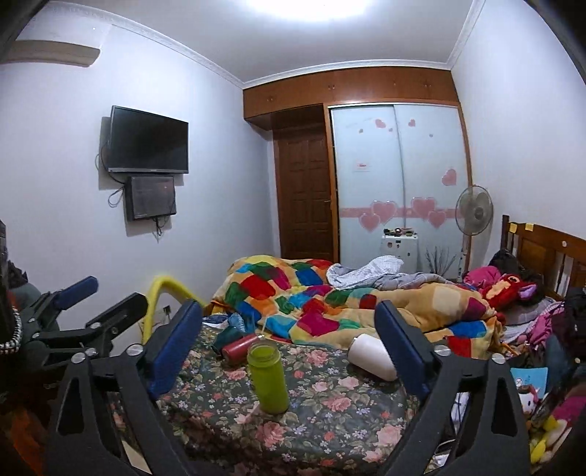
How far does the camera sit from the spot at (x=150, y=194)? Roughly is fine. approx. 130 centimetres
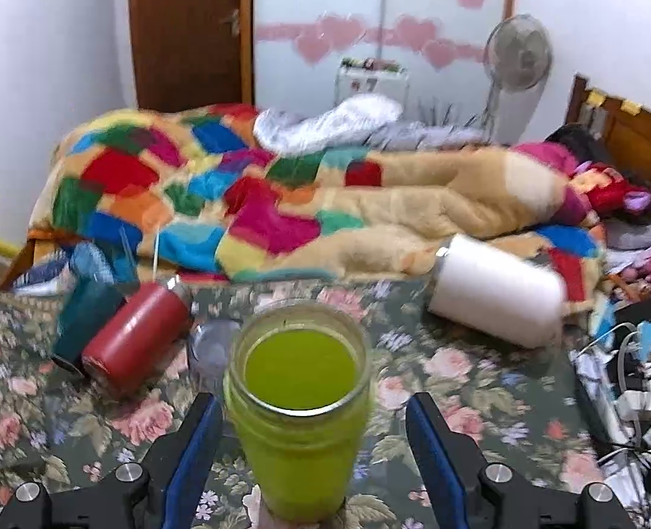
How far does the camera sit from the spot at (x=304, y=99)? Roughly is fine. approx. 203 centimetres
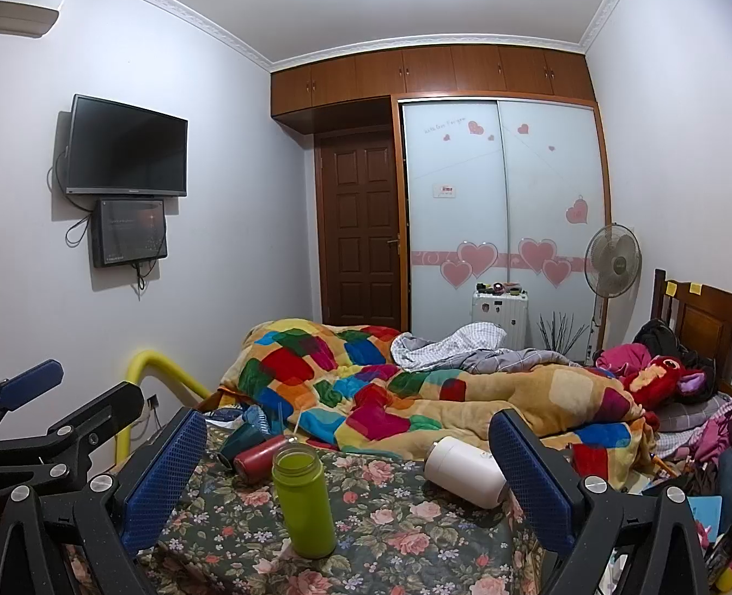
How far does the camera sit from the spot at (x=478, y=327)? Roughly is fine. approx. 133 centimetres
